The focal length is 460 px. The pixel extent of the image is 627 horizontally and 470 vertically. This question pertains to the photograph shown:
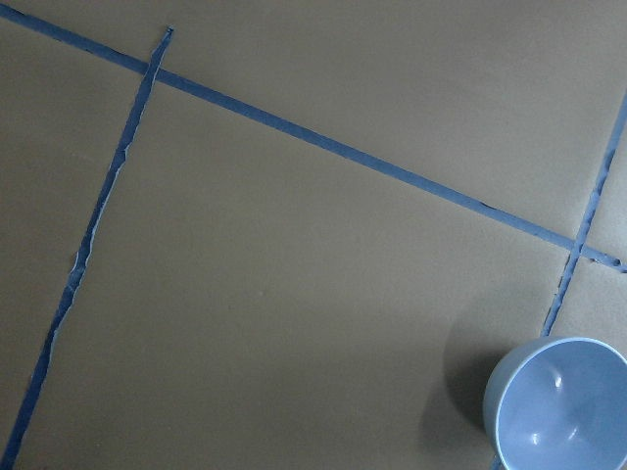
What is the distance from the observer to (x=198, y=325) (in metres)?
0.369

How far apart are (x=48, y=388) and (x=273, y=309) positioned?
18.4cm

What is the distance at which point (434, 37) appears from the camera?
1.275ft

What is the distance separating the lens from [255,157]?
37.0 centimetres

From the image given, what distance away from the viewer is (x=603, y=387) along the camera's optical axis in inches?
15.09

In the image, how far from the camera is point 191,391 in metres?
0.370

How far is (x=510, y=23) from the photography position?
399mm

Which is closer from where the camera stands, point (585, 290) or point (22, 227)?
point (22, 227)

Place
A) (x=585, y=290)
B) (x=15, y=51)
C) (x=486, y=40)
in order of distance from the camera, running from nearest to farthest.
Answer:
(x=15, y=51)
(x=486, y=40)
(x=585, y=290)

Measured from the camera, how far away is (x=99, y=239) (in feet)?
1.161

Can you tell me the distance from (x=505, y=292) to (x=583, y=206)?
0.360ft

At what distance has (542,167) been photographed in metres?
0.411

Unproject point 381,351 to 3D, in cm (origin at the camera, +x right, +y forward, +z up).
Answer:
(5.8, 39.4, -9.8)

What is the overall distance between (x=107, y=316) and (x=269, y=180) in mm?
167

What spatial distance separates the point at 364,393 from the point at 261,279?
0.134 metres

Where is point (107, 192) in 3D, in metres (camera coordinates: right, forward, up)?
(-0.160, 0.353, 0.035)

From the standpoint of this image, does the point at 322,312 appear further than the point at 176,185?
Yes

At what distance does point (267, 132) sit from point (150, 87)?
9.6cm

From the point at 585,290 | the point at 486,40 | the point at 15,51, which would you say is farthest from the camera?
the point at 585,290

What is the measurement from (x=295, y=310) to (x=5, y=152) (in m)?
0.253

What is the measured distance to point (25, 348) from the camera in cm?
34.9

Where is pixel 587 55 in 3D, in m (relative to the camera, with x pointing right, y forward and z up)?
(0.248, 0.412, 0.166)

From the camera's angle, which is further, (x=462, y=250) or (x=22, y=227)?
(x=462, y=250)
